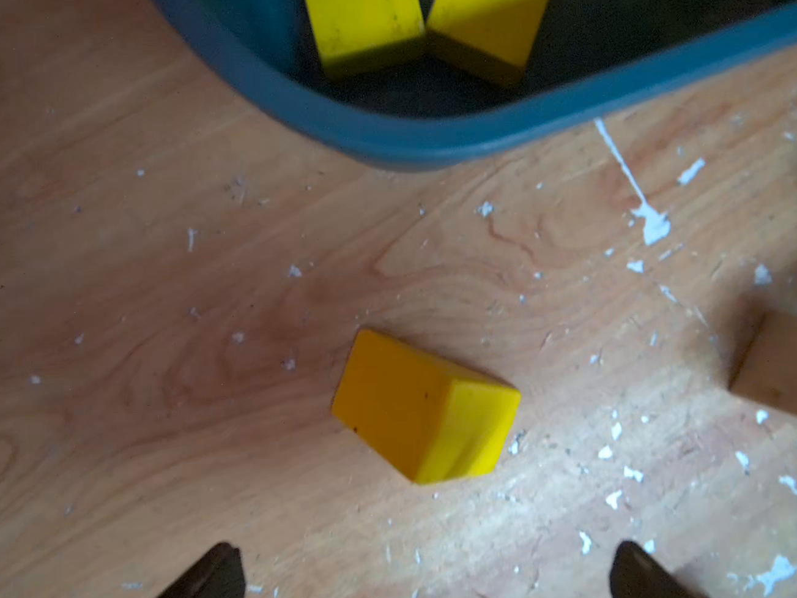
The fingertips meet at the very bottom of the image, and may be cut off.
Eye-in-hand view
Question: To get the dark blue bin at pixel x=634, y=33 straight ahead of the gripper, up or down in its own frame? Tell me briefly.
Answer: It's up.

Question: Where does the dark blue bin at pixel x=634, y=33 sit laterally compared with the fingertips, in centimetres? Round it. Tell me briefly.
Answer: Just about 7 cm to the right.

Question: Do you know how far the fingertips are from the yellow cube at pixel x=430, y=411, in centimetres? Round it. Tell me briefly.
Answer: Distance is 3 cm.

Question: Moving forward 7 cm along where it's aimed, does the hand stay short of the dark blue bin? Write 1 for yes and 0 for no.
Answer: 1

